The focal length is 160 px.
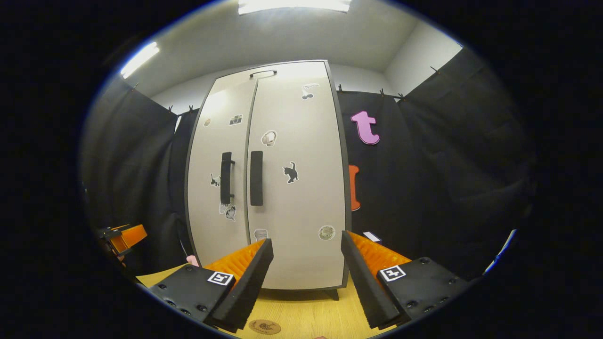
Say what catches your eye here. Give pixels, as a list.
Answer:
- wooden tabletop (306, 315)
- small round disc (264, 326)

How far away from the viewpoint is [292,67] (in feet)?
1.604

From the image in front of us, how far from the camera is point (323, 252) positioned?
1.136 ft

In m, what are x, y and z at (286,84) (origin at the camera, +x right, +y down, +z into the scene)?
(-0.056, -0.367, 0.463)

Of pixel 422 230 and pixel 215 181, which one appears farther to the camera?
pixel 422 230

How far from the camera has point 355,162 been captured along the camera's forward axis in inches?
34.66

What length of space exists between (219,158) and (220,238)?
278mm

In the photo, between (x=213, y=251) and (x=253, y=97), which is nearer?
(x=213, y=251)

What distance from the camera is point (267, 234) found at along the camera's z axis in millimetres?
364

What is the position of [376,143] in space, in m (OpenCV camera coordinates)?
(0.498, -0.223, 0.902)

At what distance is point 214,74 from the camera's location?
1398mm

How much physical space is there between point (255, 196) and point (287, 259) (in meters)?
0.215

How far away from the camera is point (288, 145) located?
1.342 ft

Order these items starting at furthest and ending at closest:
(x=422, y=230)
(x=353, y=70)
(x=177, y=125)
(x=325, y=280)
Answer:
1. (x=353, y=70)
2. (x=177, y=125)
3. (x=422, y=230)
4. (x=325, y=280)

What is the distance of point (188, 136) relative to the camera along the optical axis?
94.4cm

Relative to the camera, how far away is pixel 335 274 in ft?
1.082

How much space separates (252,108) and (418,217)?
1.196 meters

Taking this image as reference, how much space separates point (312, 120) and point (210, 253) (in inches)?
23.09
